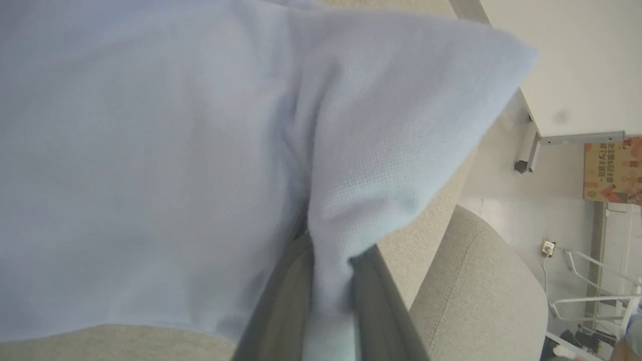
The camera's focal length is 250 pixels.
1. What's the camera's distance to the surface at (524, 21)? Answer in a sentence.
I'd say 77.3 centimetres.
2. What's the camera's distance to the surface at (114, 337)? Answer in a sentence.
I'd say 13.1 centimetres.
3. What's the camera's distance to the surface at (547, 15)? Answer in a sentence.
I'd say 72.4 centimetres.
4. What's the camera's distance to the surface at (514, 161)? Answer in a sentence.
I'd say 124.9 centimetres.
5. What's the camera's distance to the surface at (454, 270)? Answer in a sentence.
I'd say 38.3 centimetres.
6. What's the camera's distance to the surface at (557, 29)? Answer in a sentence.
I'd say 74.4 centimetres.
